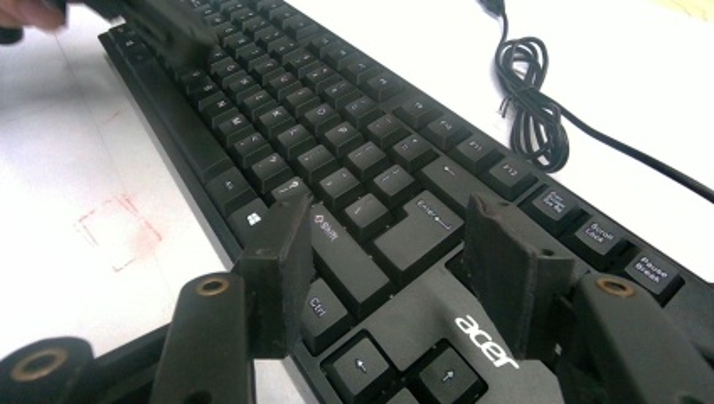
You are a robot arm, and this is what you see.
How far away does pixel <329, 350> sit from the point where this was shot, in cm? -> about 12.0 cm
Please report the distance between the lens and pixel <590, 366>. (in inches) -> about 2.5 in
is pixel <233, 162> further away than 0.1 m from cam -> yes
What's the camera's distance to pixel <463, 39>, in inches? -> about 10.4 in
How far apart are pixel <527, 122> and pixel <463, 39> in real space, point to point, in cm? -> about 10.0 cm
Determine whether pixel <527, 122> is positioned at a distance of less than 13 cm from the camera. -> no
